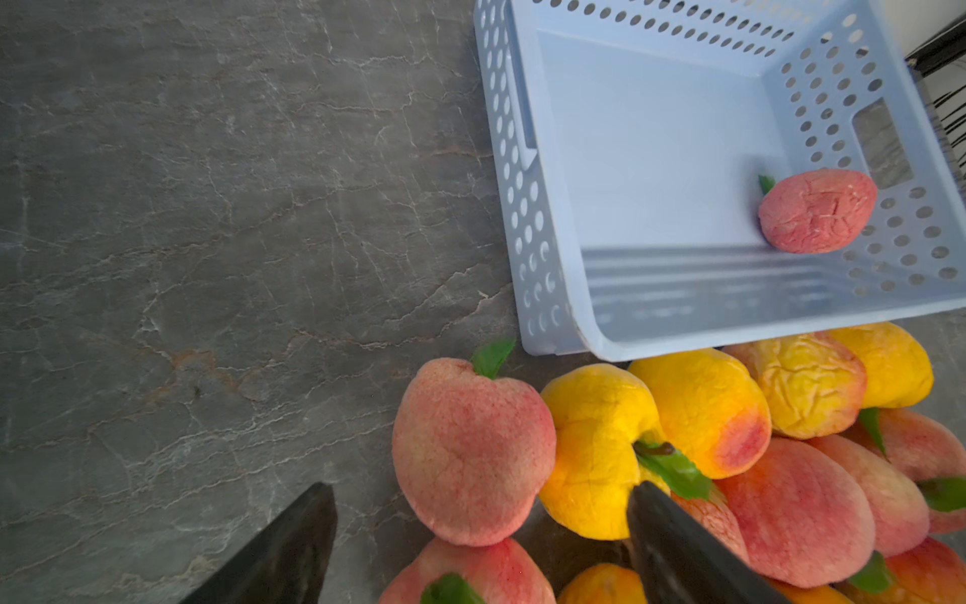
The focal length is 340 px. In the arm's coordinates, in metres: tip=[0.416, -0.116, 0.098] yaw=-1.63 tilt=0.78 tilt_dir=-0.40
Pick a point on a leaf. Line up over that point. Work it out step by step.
Leaf: pixel (488, 370)
Going straight down, the gripper lands at: (454, 475)
Offset right in the picture: about 0.018 m
Offset up in the picture: about 0.036 m
Picture right, in the arm's axes = (cos(yaw), sin(yaw)) = (cos(-1.63), sin(-1.63)) = (-0.059, -0.998)
Picture up, in the arm's axes = (-sin(yaw), cos(yaw)) = (0.998, -0.059)
Move = offset right * picture right + offset up * picture up = 0.018 * (-0.059, -0.998) + 0.036 * (0.998, -0.059) = (0.035, -0.020) m
Goal = tip + move = (0.416, -0.116) + (0.035, -0.020) = (0.451, -0.136) m
Distance to move = sqrt(0.035^2 + (-0.020)^2) = 0.040 m
Lined up already (within 0.02 m)? 0.040 >= 0.02, so no
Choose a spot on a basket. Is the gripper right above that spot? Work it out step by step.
Basket: pixel (649, 101)
Going straight down, the gripper lands at: (454, 475)
Offset right in the picture: about 0.176 m
Offset up in the picture: about 0.252 m
Picture right, in the arm's axes = (cos(yaw), sin(yaw)) = (cos(-1.63), sin(-1.63)) = (-0.059, -0.998)
Picture up, in the arm's axes = (-sin(yaw), cos(yaw)) = (0.998, -0.059)
Move = offset right * picture right + offset up * picture up = 0.176 * (-0.059, -0.998) + 0.252 * (0.998, -0.059) = (0.241, -0.191) m
Goal = tip + move = (0.416, -0.116) + (0.241, -0.191) = (0.657, -0.307) m
Distance to move = sqrt(0.241^2 + (-0.191)^2) = 0.308 m
Lined up (within 0.02 m)? 0.308 >= 0.02, so no
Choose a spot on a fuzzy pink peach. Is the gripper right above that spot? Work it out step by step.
Fuzzy pink peach: pixel (474, 437)
Going straight down, the gripper lands at: (454, 475)
Offset right in the picture: about 0.006 m
Offset up in the picture: about 0.011 m
Picture right, in the arm's axes = (cos(yaw), sin(yaw)) = (cos(-1.63), sin(-1.63)) = (-0.059, -0.998)
Picture up, in the arm's axes = (-sin(yaw), cos(yaw)) = (0.998, -0.059)
Move = offset right * picture right + offset up * picture up = 0.006 * (-0.059, -0.998) + 0.011 * (0.998, -0.059) = (0.011, -0.007) m
Goal = tip + move = (0.416, -0.116) + (0.011, -0.007) = (0.427, -0.123) m
Distance to move = sqrt(0.011^2 + (-0.007)^2) = 0.013 m
Lined up (within 0.02 m)? 0.013 < 0.02, so yes
